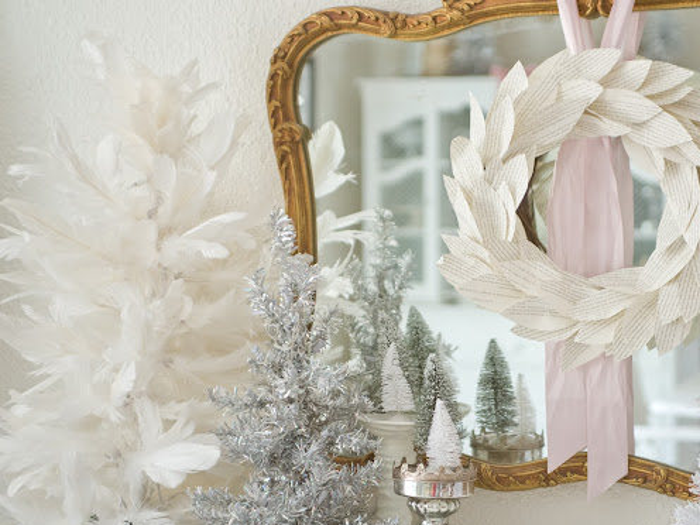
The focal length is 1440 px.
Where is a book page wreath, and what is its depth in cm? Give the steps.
Location: (651, 141)
Edge pixels: (532, 336), (671, 65)
Size in pixels = sqrt((671 - 532)^2 + (336 - 65)^2) = 305 px
True size ≈ 35.0 cm
Depth = focal length * true size / size in pixels = 1440 * 35.0 / 305 = 165.2 cm
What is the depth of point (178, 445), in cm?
160.5
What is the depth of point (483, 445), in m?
1.727
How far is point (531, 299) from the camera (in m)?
1.673
